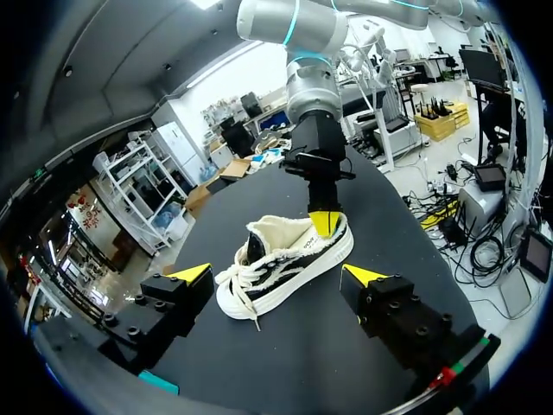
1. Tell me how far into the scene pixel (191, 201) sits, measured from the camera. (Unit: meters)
1.843
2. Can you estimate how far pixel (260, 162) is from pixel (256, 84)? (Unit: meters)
3.694
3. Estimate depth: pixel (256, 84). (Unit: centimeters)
397.5
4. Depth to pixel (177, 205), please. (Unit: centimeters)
327.5
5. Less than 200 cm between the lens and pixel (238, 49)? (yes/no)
no
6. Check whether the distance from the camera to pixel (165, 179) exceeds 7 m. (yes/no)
no
